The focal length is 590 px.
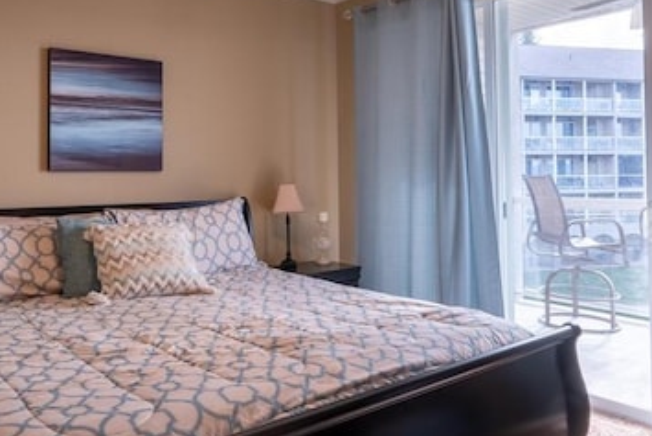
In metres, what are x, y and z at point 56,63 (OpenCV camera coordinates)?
(-1.44, -0.82, 2.95)

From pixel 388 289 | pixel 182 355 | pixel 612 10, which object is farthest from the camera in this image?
pixel 388 289

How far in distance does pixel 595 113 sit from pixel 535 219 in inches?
26.5

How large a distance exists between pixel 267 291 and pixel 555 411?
1216 millimetres

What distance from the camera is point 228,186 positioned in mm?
3773

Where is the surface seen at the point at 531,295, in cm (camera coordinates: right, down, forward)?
(116, 43, 358)

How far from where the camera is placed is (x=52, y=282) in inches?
101

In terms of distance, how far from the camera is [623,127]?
3.03m

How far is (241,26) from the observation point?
150 inches

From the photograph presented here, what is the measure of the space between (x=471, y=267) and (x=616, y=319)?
739mm

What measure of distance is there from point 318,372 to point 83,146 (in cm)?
214

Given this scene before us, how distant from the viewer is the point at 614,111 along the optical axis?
3068 millimetres

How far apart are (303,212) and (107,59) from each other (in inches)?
65.1

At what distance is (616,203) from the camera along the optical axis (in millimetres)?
3106

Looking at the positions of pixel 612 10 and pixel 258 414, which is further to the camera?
pixel 612 10

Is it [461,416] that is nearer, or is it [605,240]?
[461,416]

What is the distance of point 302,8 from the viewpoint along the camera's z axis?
4.14 m

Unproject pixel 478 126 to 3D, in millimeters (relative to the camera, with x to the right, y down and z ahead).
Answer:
(853, -530, 3429)

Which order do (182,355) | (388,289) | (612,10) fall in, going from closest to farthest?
(182,355)
(612,10)
(388,289)

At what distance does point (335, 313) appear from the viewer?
225 centimetres

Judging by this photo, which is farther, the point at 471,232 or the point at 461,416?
the point at 471,232

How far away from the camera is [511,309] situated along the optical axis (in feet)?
11.8

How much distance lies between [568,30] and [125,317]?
2.69 meters
